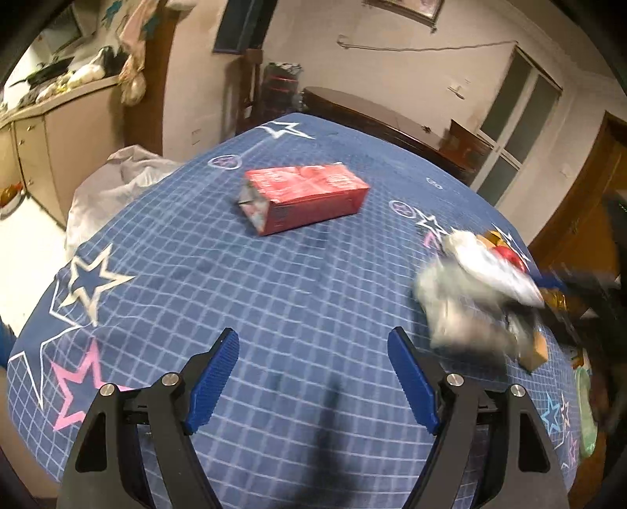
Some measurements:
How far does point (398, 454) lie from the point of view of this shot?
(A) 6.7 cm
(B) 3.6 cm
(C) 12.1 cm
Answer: C
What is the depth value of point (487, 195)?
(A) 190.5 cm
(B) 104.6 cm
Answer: A
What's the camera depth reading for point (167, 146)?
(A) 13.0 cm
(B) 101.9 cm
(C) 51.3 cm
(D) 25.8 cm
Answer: B
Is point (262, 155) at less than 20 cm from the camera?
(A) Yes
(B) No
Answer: B
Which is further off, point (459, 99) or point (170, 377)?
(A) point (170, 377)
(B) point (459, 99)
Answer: B
